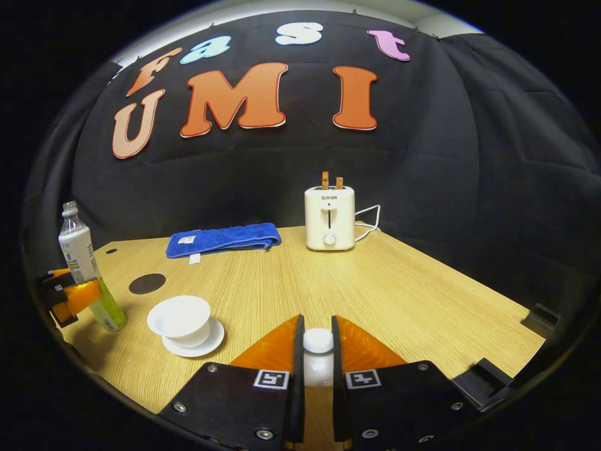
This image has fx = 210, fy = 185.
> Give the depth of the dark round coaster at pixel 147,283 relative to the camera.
Around 34.1 centimetres
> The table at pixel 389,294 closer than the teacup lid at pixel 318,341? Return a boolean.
False
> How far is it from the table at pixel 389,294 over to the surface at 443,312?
Around 10.5 centimetres
